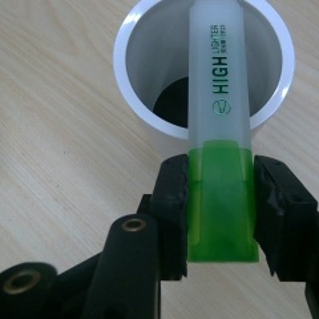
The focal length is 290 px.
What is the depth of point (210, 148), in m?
0.097
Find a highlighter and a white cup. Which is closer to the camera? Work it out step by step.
Highlighter: pixel (218, 113), depth: about 10.4 cm
White cup: pixel (157, 57), depth: about 18.4 cm
Comparison: 10.4 < 18.4
Closer to the camera: highlighter
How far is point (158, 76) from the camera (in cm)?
20.6
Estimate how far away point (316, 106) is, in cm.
23.5
